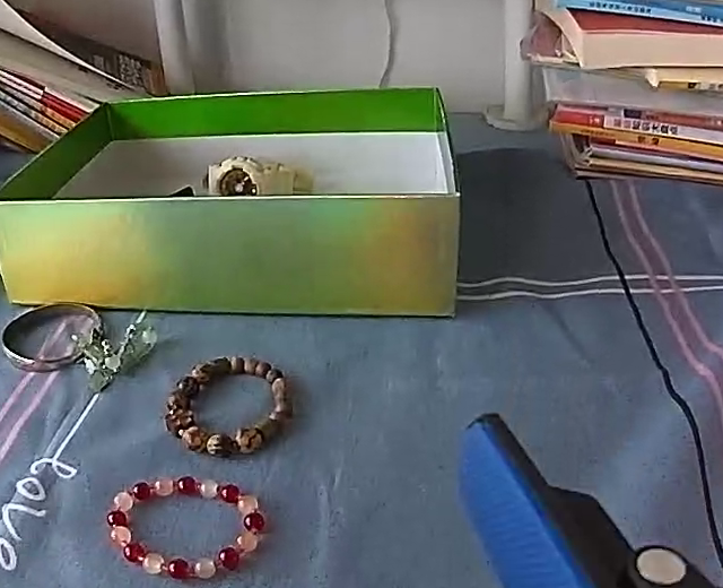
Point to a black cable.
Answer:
[663, 369]

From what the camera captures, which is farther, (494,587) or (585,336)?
(585,336)

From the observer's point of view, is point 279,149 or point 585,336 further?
point 279,149

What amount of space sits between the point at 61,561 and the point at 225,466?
82 mm

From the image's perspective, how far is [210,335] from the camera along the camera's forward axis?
1.230 feet

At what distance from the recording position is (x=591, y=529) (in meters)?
0.09

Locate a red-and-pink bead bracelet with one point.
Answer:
(188,532)

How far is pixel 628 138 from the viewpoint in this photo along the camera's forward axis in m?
0.52

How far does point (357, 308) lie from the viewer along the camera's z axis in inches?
15.06

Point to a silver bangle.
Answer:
[49, 336]

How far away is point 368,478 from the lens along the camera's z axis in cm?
28.5

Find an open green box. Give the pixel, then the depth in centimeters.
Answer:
[227,243], 36.5 centimeters

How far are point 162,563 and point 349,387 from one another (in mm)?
130

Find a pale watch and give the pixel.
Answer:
[244,178]

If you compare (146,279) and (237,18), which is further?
(237,18)

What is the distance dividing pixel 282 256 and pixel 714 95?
341mm

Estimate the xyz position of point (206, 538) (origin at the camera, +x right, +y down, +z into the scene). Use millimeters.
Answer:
(-58, 97, 256)

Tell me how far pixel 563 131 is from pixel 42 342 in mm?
426

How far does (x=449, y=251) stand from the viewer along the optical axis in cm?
36.1

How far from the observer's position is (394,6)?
0.68m

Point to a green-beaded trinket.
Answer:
(120, 353)

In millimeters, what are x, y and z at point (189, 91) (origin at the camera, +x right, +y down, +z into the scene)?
(-175, -210, 682)

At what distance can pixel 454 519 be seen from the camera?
0.872ft
